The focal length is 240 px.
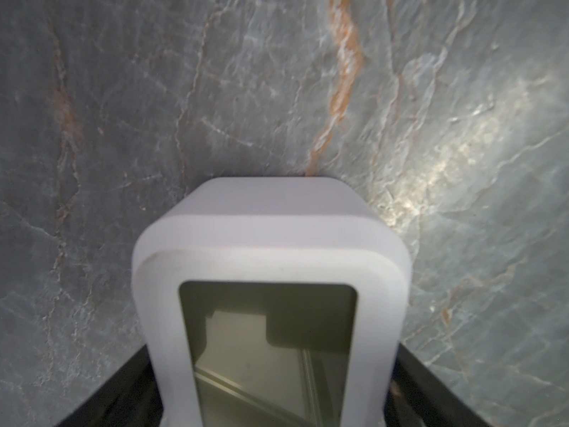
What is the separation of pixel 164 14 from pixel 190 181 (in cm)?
5.6

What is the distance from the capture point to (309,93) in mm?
86

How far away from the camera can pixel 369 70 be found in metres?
0.083

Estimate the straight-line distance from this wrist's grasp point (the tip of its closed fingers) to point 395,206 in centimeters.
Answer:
7.3

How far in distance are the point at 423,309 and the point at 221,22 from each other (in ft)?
0.453

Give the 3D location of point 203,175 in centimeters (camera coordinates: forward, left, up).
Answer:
(9.9, 3.4, 1.5)

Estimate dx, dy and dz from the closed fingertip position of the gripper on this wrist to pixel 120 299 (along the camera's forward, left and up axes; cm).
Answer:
(3.2, 8.4, 0.5)

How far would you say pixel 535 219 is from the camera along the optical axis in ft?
0.323

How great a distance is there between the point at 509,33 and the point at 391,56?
0.110ft

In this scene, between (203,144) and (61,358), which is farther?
(61,358)

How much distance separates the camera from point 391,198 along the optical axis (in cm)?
9.8

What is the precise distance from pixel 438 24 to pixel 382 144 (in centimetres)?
3.6

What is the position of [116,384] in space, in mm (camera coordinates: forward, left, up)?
(63, 47, -44)

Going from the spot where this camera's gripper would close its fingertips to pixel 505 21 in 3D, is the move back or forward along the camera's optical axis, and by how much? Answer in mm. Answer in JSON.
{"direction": "back", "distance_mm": 19}

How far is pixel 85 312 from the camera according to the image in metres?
0.133

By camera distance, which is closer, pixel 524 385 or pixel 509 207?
pixel 509 207

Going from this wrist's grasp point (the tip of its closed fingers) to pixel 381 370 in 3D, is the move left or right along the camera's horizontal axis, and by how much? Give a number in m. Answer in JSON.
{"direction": "right", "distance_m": 0.034}

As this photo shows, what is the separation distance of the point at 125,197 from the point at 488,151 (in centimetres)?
14.6

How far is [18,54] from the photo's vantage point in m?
0.085

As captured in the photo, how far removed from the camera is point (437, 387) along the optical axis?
69 mm

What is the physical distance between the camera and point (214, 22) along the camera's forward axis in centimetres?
7.9

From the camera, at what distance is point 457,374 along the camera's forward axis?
13.1 centimetres

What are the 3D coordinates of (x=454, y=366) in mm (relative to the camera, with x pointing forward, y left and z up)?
(128, -85, -72)

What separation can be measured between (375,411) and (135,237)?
116 millimetres
